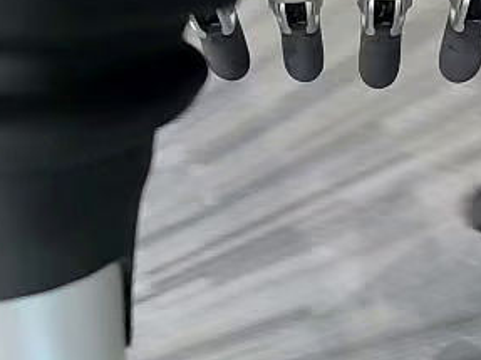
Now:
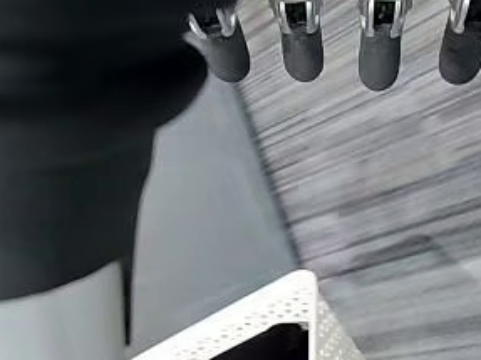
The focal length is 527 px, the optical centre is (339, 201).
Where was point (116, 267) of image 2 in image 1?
on the gripper
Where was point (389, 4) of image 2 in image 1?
on the gripper
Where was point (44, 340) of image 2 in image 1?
on the gripper
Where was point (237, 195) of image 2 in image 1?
hidden
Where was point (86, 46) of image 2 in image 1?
on the gripper
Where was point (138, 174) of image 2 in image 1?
on the gripper
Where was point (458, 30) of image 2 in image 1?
on the gripper
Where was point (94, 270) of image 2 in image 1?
on the gripper
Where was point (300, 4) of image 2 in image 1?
on the gripper
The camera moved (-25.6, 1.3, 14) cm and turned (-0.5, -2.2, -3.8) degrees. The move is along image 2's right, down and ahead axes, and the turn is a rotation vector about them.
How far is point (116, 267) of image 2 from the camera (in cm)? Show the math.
In image 1: it moves with the camera, so can't triangulate
Depth ≈ 6.3 cm
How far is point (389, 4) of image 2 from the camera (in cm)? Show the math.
In image 1: it moves with the camera, so can't triangulate
Depth ≈ 16.4 cm
